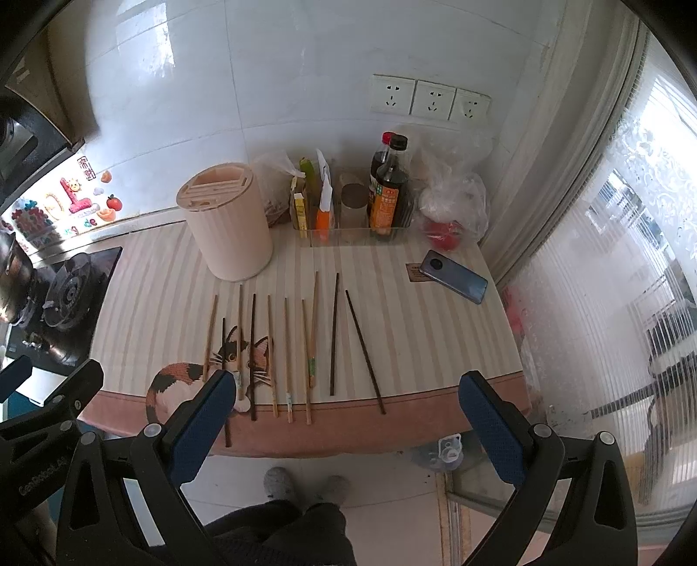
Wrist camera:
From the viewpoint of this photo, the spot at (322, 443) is 15.9 inches away.
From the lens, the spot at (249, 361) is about 18.0 inches away.
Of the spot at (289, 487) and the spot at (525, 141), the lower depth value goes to the spot at (525, 141).
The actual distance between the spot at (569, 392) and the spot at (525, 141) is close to 23.1 inches.
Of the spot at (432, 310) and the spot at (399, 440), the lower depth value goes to the spot at (399, 440).
